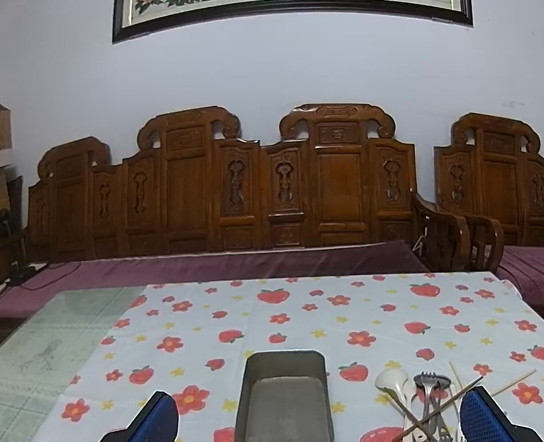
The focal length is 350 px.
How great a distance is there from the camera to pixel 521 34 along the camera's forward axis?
135.2 cm

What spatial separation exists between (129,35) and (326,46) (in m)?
1.00

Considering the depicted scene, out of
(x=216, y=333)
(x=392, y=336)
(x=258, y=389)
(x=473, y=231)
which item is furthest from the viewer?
(x=473, y=231)

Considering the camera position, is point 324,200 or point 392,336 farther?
point 324,200

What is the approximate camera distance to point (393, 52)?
148.1 centimetres

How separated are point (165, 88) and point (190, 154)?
0.38m

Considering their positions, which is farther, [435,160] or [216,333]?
[435,160]

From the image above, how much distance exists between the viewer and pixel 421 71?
148.2 centimetres

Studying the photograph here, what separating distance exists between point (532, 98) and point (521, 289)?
1.15m

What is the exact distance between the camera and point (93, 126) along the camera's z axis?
1.69m

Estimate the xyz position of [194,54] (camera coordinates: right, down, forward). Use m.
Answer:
(-0.398, -0.833, 1.578)

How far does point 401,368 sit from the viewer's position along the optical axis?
0.53 meters

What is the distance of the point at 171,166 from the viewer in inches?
64.77

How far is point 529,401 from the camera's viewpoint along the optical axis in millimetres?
388

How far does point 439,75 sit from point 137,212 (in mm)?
1598

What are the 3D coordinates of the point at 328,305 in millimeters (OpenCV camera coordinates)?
(127, 191, 779)

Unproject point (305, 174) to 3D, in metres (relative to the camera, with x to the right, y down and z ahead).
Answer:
(0.145, -0.210, 1.575)

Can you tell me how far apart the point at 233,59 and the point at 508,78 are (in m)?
1.37

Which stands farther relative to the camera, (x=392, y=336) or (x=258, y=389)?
(x=392, y=336)

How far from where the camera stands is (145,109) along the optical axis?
1652 millimetres

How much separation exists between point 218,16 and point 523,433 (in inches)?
72.63

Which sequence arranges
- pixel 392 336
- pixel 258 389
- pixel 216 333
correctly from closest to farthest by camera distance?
pixel 258 389
pixel 392 336
pixel 216 333

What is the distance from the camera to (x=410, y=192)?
4.978ft
